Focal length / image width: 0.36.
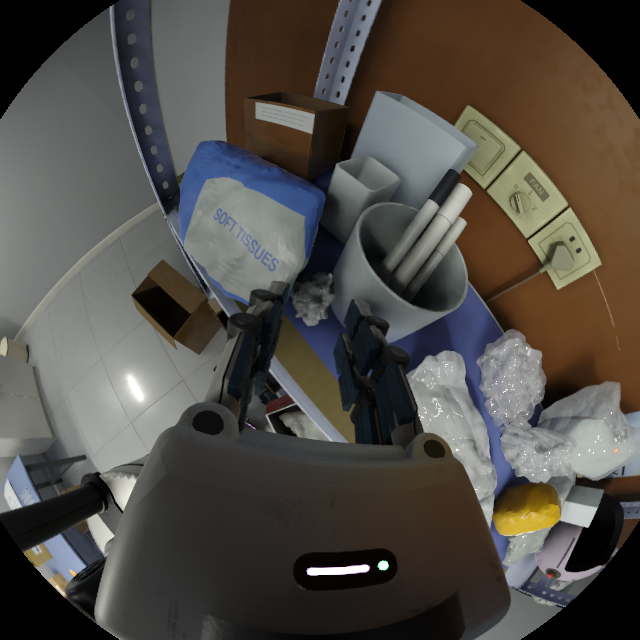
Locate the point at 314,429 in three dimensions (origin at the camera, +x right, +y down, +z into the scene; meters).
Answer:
(-0.009, 0.185, 0.354)

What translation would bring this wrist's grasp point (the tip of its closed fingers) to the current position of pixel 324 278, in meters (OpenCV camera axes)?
(0.009, -0.045, 0.048)

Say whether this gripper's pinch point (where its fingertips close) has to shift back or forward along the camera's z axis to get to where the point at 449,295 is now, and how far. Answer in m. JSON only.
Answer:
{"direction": "forward", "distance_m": 0.036}

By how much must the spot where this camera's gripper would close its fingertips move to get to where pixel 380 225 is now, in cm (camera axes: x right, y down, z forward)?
(6.4, -10.2, 5.6)

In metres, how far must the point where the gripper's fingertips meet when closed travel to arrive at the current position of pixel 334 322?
0.080

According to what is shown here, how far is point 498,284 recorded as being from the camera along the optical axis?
11.25 inches

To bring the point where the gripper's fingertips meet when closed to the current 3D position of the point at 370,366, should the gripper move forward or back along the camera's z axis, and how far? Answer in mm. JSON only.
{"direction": "back", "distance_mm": 39}

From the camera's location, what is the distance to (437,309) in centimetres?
19.3

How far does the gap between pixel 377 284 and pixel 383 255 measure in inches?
4.92

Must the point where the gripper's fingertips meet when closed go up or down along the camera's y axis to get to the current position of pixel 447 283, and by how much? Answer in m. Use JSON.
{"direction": "up", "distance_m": 0.044}

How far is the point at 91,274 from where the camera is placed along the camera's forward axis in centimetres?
141.0

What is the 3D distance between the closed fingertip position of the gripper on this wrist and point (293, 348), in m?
0.067

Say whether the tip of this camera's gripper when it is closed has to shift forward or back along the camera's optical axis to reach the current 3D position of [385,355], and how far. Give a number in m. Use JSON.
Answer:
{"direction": "back", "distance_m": 0.049}

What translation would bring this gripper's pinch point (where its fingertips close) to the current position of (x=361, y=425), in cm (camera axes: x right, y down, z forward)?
(2.5, 4.3, -4.5)

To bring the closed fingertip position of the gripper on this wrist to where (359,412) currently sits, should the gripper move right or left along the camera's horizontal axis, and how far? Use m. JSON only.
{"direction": "right", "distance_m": 0.026}

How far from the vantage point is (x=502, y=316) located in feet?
1.009

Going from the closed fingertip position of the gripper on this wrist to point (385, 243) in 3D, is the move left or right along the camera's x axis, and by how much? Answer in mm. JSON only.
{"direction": "right", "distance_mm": 77}

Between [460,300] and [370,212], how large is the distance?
10.2 centimetres

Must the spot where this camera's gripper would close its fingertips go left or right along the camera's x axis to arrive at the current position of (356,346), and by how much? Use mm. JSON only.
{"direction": "right", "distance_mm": 26}

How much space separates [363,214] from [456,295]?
0.104 metres
